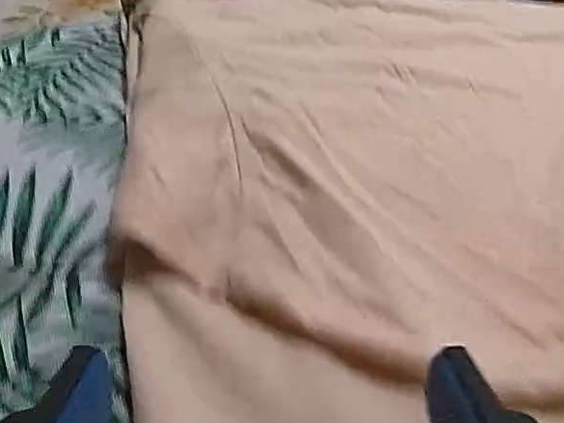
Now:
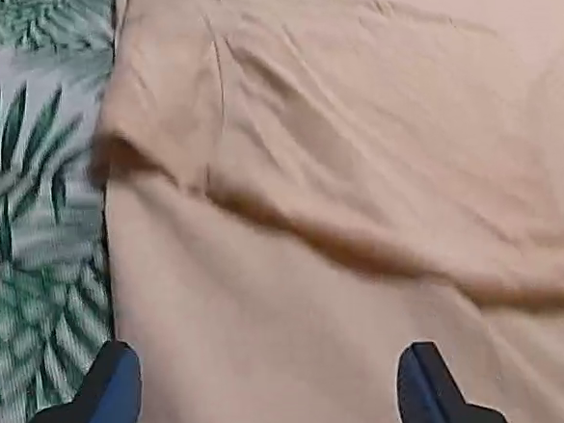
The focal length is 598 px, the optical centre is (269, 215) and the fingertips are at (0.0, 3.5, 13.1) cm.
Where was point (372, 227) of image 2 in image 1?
[393, 333]
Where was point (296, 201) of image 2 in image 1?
[316, 307]
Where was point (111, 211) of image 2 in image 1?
[129, 318]
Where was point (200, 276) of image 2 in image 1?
[220, 391]
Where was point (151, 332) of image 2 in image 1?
out of view
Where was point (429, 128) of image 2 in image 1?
[449, 214]
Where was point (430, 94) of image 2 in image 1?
[450, 174]
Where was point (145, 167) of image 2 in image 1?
[162, 270]
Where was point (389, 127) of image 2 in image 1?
[408, 214]
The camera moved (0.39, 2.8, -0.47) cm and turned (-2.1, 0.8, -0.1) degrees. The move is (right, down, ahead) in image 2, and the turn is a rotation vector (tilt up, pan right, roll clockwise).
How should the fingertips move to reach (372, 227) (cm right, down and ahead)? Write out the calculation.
Match in image 1: (393, 333)
Lens distortion: small
Corrected for the turn = (393, 333) rotated by (2.1, -0.8, 0.1) degrees = (383, 310)
Shift in y = 310 - 227 = 83 px
Pixels from centre = 310 - 215 = 95 px
Depth = (focal length * move down - pixels from centre * move ahead) / shift = (598 * 2.8 - 95 * (-0.47)) / 83 = (1674.4 - (-44.65)) / 83 = 1719.05 / 83 = 20.7 cm
Right of the camera = (x - centre x) * depth / focal length = (372 - 269) * 20.7 / 598 = 3.6 cm
Down from the camera = (y - centre y) * depth / focal length = (227 - 215) * 20.7 / 598 = 0.4 cm
From the fingertips = (right, down, depth) - fingertips = (3.6, 0.4, 20.7) - (0.0, 3.5, 13.1) = (3.6, -3.1, 7.6) cm
Between the fingers? no
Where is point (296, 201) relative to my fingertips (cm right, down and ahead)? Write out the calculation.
Match in image 1: (316, 307)
Lens distortion: small
Corrected for the turn = (316, 307) rotated by (2.1, -0.8, 0.1) degrees = (307, 285)
Shift in y = 285 - 201 = 84 px
Pixels from centre = 285 - 215 = 70 px
Depth = (focal length * move down - pixels from centre * move ahead) / shift = (598 * 2.8 - 70 * (-0.47)) / 84 = (1674.4 - (-32.9)) / 84 = 1707.3 / 84 = 20.3 cm
Right of the camera = (x - centre x) * depth / focal length = (296 - 269) * 20.3 / 598 = 0.9 cm
Down from the camera = (y - centre y) * depth / focal length = (201 - 215) * 20.3 / 598 = -0.5 cm
From the fingertips = (right, down, depth) - fingertips = (0.9, -0.5, 20.3) - (0.0, 3.5, 13.1) = (0.9, -4.0, 7.2) cm
Between the fingers? no
